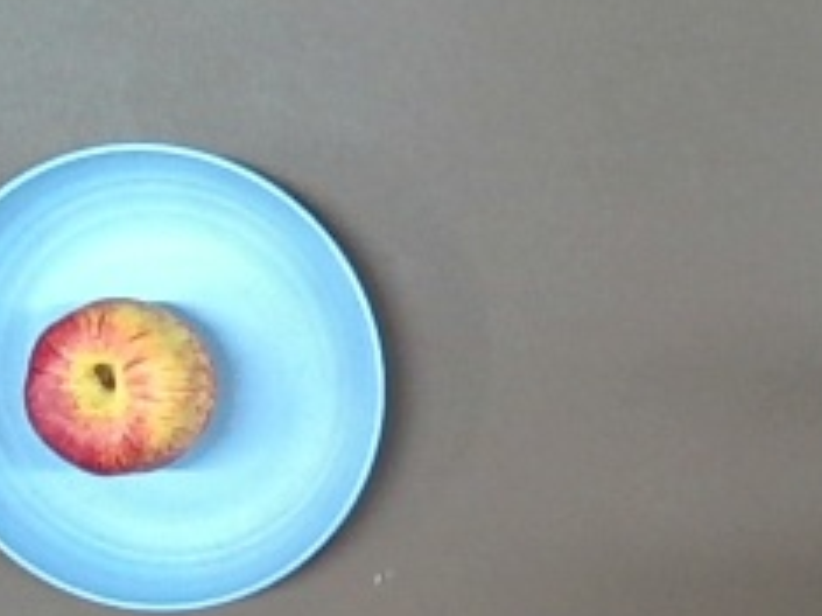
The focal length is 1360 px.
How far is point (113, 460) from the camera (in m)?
0.541
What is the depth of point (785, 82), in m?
0.574
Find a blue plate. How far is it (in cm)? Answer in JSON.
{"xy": [162, 225], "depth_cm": 58.0}
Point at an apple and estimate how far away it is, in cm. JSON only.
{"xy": [117, 369], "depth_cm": 53.4}
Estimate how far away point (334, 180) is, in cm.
58.1
